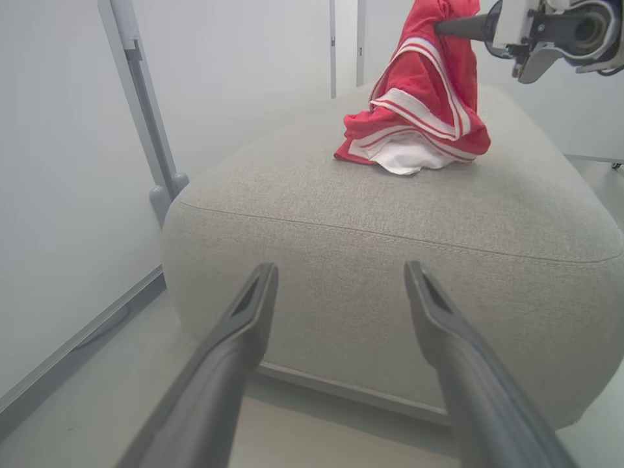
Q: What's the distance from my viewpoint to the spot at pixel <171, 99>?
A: 720 mm.
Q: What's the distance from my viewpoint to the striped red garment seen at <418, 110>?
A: 340 mm.
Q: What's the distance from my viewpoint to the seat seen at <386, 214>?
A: 320 mm.
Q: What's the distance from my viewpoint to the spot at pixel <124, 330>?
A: 697 mm.
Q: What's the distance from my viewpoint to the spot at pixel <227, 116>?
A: 900 mm.
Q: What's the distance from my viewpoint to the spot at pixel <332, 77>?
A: 1509 mm.
